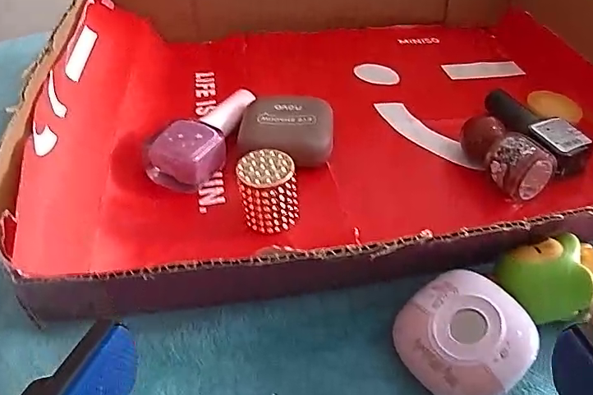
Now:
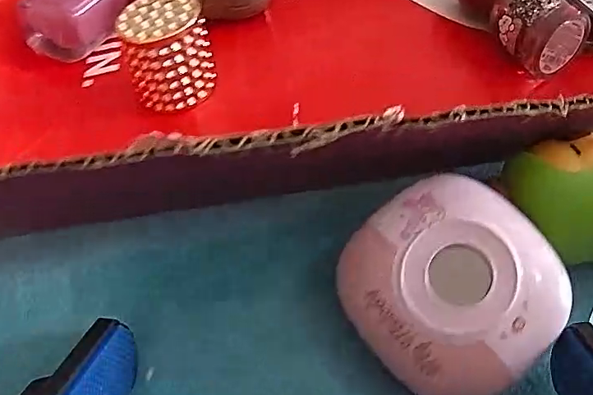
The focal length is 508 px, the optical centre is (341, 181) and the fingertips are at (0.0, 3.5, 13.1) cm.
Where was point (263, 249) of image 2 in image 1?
[344, 318]
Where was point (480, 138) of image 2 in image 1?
[478, 247]
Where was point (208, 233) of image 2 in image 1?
[307, 310]
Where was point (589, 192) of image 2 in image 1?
[547, 276]
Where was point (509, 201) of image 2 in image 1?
[496, 283]
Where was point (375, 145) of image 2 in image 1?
[416, 253]
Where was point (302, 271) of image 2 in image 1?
[369, 331]
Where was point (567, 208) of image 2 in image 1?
[533, 287]
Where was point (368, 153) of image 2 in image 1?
[410, 257]
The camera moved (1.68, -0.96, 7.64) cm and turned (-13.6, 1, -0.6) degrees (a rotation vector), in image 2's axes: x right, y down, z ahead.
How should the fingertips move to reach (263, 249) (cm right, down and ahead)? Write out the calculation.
Match in image 1: (344, 318)
Lens distortion: small
Without the rotation = (344, 318) rotated by (13.6, -1, 0.6) degrees = (334, 194)
Parallax in x = 334 − 263 = 71 px
Pixels from centre = 334 − 341 = -7 px
Depth = (focal length × move right − pixels from centre × move ahead) / parallax = (508 × 1.68 − (-7) × 7.64) / 71 = (853.44 − (-53.48)) / 71 = 906.92 / 71 = 12.8 cm
Right of the camera = (x − centre x) × depth / focal length = (263 − 341) × 12.8 / 508 = -2.0 cm
Down from the camera = (y − centre y) × depth / focal length = (249 − 181) × 12.8 / 508 = 1.7 cm
Offset = (right, down, depth) − fingertips = (-2.0, 1.7, 12.8) − (0.0, 3.5, 13.1) = (-2.0, -1.8, -0.3) cm
Between the fingers? maybe
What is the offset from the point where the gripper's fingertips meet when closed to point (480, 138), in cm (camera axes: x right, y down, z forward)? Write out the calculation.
Match in image 1: (478, 247)
Lens distortion: too large to triangulate
Depth by eye ≈ 11.7 cm
Right of the camera = (x − centre x) × depth / focal length = (480 − 341) × 11.7 / 508 = 3.2 cm
Down from the camera = (y − centre y) × depth / focal length = (138 − 181) × 11.7 / 508 = -1.0 cm
Offset = (right, down, depth) − fingertips = (3.2, -1.0, 11.7) − (0.0, 3.5, 13.1) = (3.2, -4.5, -1.4) cm
Between the fingers? no
